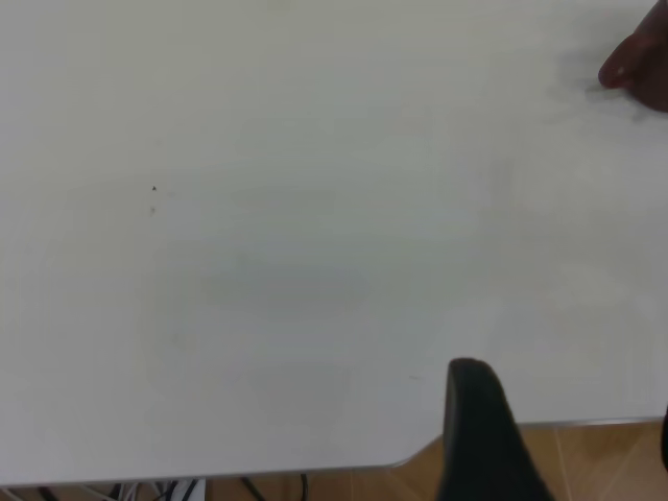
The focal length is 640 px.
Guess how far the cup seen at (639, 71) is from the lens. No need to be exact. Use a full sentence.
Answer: Relative to the camera, the cup seen at (639, 71) sits at a depth of 565 mm.
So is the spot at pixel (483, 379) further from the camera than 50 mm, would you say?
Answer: yes
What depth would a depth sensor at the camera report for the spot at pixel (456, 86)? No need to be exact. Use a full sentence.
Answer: The photo places the spot at pixel (456, 86) at a depth of 599 mm.
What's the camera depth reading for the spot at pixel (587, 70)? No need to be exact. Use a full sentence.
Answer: Relative to the camera, the spot at pixel (587, 70) sits at a depth of 610 mm.
